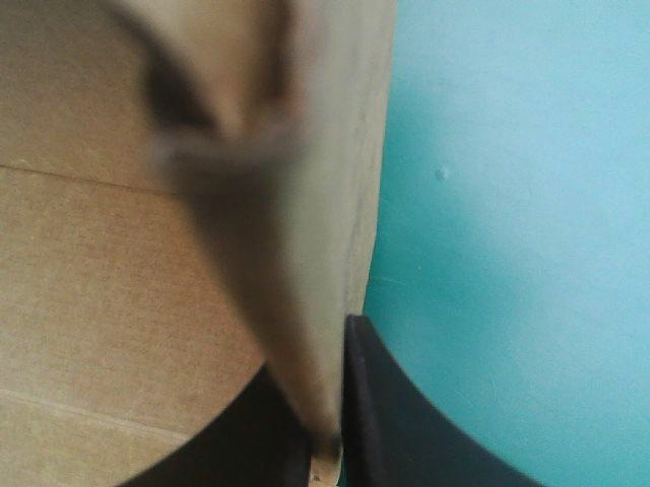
Question: Has point (449, 277) got more than 300 mm of space between it and the camera?
Answer: no

Question: What depth would a depth sensor at the camera report for point (403, 45)? Roughly is fine. Answer in a sentence.
Answer: It's roughly 224 mm from the lens.

Question: From where the camera is, is point (387, 226) the more distant one compared to point (287, 429)?
Answer: yes

Question: How far is point (449, 277) to point (647, 412)? Roughly is fine. Tell me briefly.
Answer: Best guess: 95 mm.

Question: distance between point (479, 92) and point (387, 226)? Roughly is fine. Answer in a sentence.
Answer: I'd say 71 mm.

